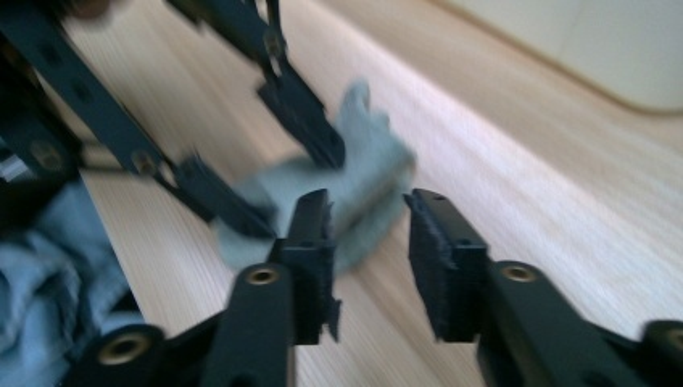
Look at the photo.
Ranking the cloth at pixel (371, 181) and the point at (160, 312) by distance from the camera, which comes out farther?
the point at (160, 312)

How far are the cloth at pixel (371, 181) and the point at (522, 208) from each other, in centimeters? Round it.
8 cm

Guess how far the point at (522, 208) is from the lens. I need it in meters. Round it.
0.14 m

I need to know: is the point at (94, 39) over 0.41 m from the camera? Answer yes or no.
no

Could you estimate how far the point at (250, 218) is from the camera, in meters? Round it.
0.10 m

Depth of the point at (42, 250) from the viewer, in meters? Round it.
0.24 m

